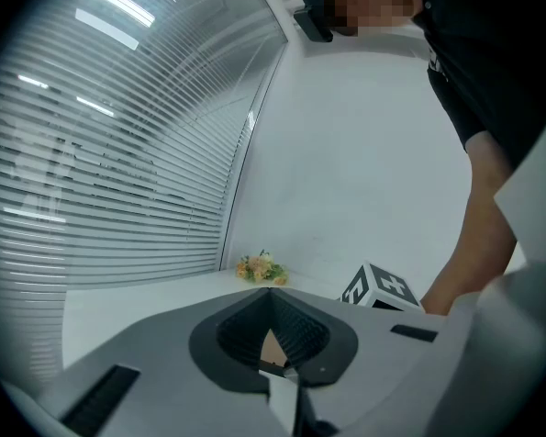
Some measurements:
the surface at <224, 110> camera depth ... 46 cm
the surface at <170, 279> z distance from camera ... 35 cm
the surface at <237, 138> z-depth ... 57 cm
